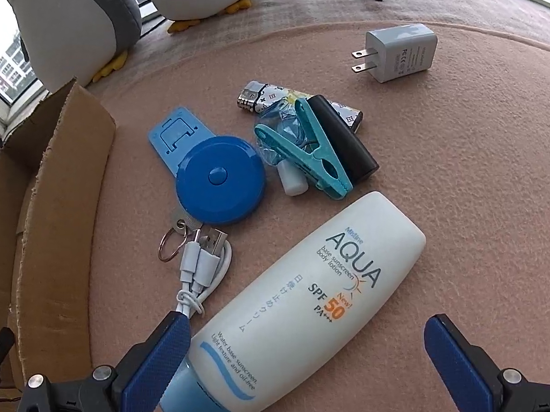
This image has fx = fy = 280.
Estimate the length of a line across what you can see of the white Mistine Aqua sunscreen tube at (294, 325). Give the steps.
Actual span ~ 4.5 cm
Endpoints: (255, 280), (326, 361)
Span in the image = sqrt((326 - 255)**2 + (361 - 280)**2) = 108 px
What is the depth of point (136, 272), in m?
0.15
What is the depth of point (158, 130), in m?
0.17
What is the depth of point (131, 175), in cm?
17.1
